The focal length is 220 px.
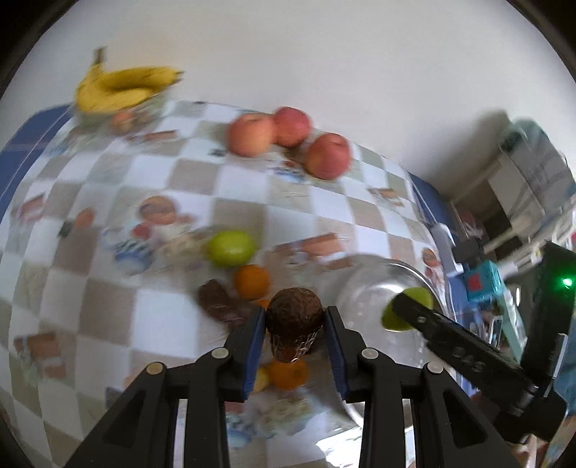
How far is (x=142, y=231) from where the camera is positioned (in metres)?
0.206

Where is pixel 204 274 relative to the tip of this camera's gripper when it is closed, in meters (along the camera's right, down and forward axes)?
(-0.090, -0.013, 0.086)

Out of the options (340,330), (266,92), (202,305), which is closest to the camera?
(340,330)

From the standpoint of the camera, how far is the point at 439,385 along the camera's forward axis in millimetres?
53

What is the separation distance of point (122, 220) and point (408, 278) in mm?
389

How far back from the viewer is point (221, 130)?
1.062 feet

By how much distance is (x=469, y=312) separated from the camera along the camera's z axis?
1.227 feet

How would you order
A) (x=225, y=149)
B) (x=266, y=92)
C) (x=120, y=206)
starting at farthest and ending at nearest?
(x=266, y=92) > (x=225, y=149) > (x=120, y=206)

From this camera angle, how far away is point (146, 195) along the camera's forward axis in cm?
22.2

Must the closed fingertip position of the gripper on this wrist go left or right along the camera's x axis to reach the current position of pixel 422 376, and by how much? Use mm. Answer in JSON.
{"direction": "right", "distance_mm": 49}

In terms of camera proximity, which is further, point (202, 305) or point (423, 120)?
point (423, 120)

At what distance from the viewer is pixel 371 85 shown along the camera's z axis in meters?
0.327

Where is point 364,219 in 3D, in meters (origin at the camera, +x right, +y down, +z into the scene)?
(0.114, -0.053, 0.333)

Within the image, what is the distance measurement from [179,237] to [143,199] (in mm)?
73

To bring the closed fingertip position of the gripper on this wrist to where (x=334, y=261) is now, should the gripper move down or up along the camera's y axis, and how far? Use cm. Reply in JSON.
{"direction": "up", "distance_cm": 2.4}

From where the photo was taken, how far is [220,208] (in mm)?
252

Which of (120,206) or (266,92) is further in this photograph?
(266,92)

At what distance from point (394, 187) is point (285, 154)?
10.00 inches

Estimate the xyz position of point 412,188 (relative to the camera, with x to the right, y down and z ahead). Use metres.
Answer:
(0.294, -0.159, 0.468)

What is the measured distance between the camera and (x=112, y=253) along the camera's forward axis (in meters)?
0.182

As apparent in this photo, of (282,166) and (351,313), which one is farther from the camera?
(282,166)

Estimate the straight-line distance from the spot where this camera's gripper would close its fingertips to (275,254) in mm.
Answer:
132

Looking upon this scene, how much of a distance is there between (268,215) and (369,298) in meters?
0.172

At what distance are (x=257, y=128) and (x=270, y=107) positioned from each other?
162 millimetres

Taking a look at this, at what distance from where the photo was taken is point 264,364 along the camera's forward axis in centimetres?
19.9

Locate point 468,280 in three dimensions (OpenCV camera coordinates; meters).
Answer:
(0.422, 0.065, 0.404)

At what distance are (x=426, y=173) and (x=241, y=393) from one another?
2.238ft
